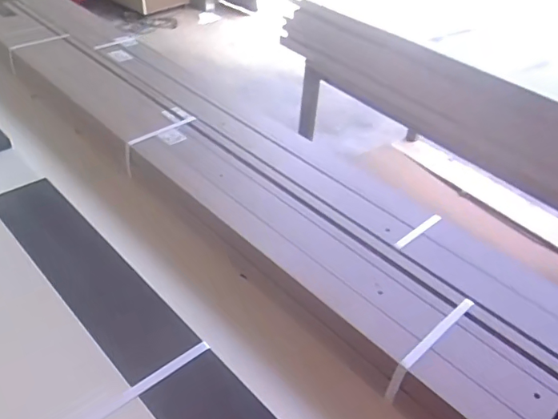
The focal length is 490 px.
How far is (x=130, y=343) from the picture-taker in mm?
573

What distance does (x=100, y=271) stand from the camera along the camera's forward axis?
656 millimetres

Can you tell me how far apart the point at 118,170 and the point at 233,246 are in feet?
1.088

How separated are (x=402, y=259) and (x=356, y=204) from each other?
0.489 feet

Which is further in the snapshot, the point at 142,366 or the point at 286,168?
the point at 286,168

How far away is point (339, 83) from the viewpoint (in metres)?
1.975

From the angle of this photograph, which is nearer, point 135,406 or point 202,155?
point 135,406

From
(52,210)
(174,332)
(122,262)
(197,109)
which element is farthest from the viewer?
(197,109)

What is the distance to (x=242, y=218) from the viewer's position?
77.3 cm

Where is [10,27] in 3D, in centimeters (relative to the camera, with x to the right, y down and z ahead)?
(-67.6, -45.3, 126.4)

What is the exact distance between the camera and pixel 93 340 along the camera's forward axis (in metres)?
0.570

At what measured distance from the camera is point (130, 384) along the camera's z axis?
53.0 centimetres

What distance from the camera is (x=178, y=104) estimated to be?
3.412 ft

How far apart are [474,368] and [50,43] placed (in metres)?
1.170

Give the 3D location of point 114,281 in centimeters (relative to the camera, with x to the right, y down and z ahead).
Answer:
(-21.8, 9.6, 64.3)

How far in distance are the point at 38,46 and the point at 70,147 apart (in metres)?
0.330

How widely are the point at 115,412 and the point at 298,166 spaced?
0.546 m

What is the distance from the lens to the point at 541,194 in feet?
5.068

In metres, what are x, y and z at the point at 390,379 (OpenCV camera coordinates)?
(0.138, 0.211, 0.601)

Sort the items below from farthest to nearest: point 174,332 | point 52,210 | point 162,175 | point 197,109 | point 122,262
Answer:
1. point 197,109
2. point 162,175
3. point 52,210
4. point 122,262
5. point 174,332

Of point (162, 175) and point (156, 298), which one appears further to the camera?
point (162, 175)

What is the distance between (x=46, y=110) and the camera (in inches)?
44.53

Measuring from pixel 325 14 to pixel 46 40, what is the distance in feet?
3.080
